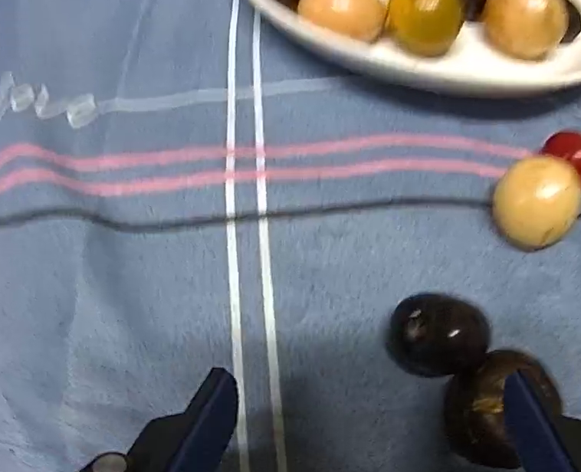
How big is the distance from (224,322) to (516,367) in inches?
4.23

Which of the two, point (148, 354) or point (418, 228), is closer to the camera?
point (148, 354)

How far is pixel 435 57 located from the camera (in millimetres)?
227

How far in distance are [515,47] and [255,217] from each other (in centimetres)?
16.4

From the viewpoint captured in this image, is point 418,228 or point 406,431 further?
point 418,228

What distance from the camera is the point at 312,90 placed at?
0.740ft

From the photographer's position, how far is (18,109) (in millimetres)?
223

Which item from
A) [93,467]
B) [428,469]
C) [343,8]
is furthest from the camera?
[343,8]

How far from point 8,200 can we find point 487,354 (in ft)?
0.716

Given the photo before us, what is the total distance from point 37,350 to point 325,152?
0.493ft

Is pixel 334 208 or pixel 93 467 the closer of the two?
pixel 93 467

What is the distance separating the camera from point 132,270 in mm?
184

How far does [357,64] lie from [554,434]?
17.7 cm

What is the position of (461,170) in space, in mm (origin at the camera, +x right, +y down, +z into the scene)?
(76, -30, 201)

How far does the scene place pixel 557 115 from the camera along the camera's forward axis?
21.6 cm

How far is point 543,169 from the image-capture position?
0.544 feet

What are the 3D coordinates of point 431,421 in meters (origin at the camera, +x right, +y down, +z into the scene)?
(0.049, 0.067, 0.154)

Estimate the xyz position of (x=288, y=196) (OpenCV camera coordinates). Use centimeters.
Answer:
(-0.1, -1.7, 19.8)

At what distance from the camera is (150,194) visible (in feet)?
0.658

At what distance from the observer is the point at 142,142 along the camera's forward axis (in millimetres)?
214

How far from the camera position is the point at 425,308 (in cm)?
15.2

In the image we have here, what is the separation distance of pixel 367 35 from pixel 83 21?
7.14 inches

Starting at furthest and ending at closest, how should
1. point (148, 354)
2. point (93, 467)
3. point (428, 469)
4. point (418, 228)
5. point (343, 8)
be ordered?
point (343, 8) > point (418, 228) > point (148, 354) > point (428, 469) > point (93, 467)
